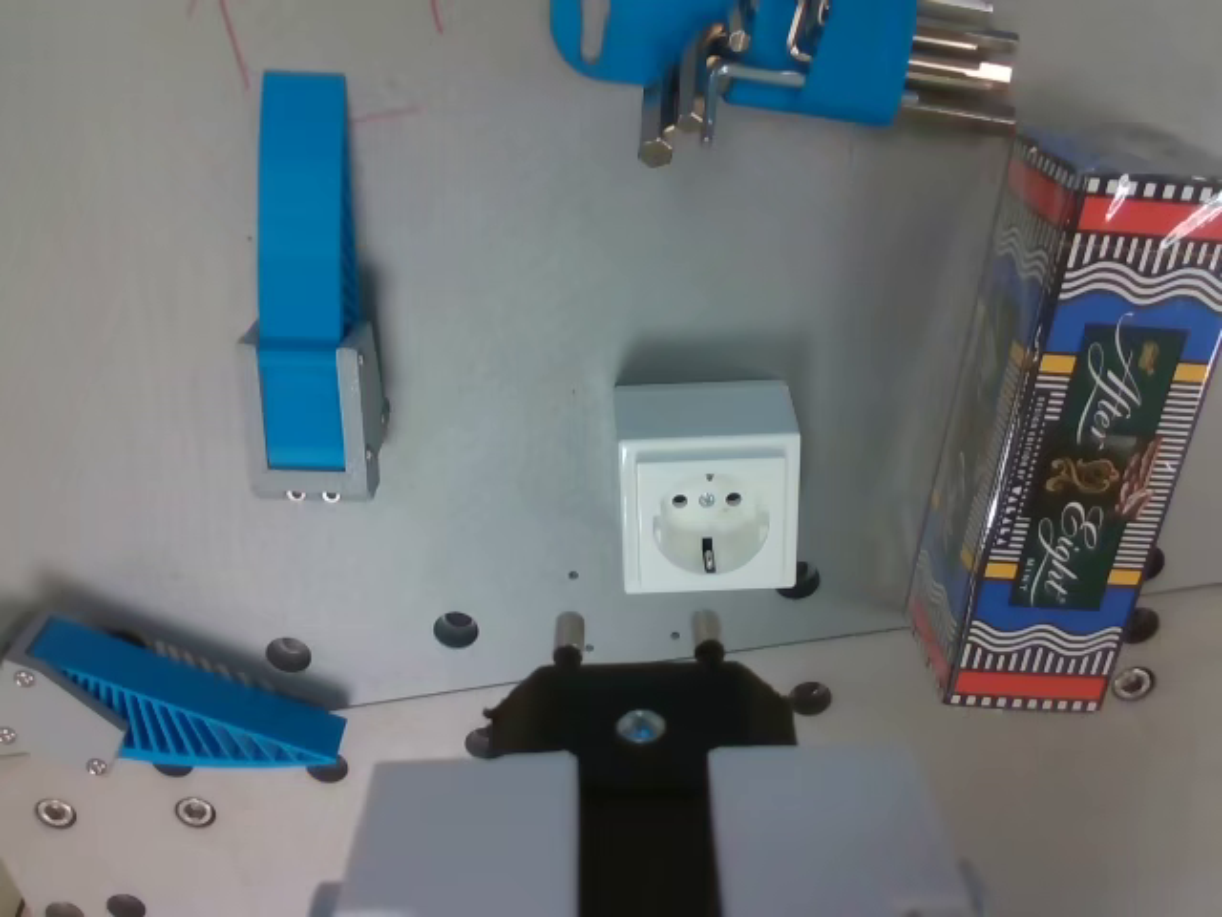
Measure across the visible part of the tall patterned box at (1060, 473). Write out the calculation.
Physical size ≈ 19.9 cm
Endpoints: (1005, 708), (1141, 137)
Apparent size = √((1141 - 1005)² + (708 - 137)²) = 587 px
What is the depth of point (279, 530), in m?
0.447
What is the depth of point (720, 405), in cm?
40.6
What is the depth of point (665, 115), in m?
0.343
